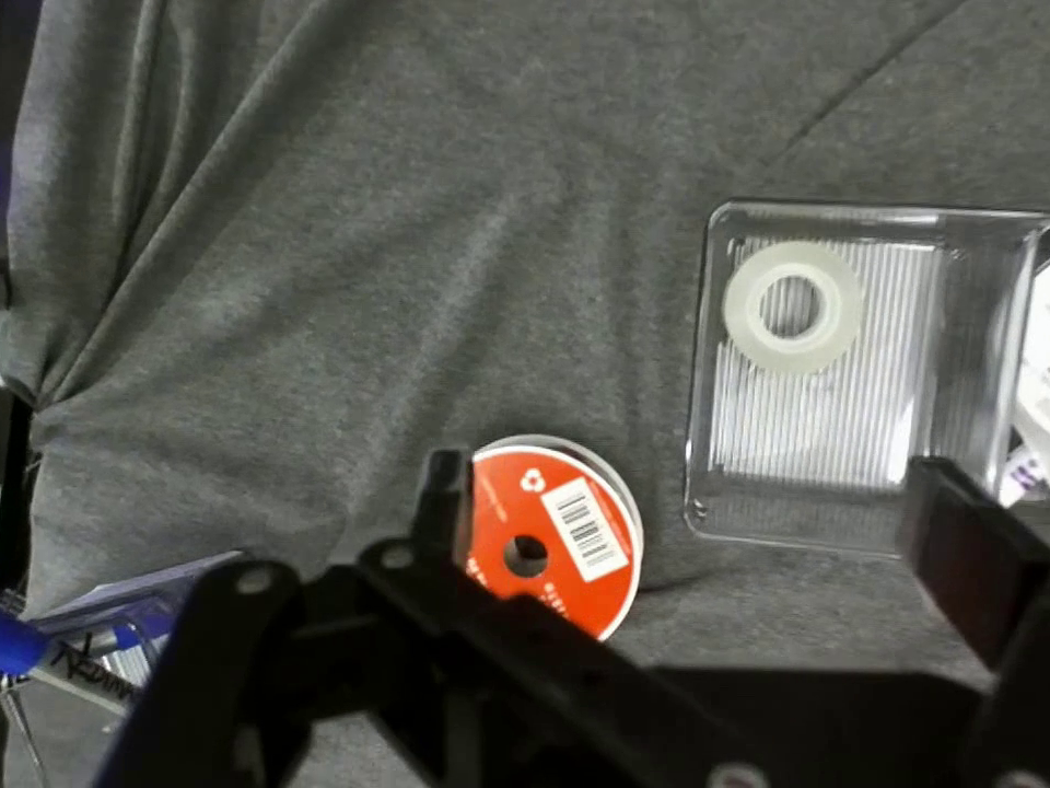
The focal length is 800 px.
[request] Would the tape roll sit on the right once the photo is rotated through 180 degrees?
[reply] no
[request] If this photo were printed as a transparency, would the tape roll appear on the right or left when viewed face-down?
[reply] left
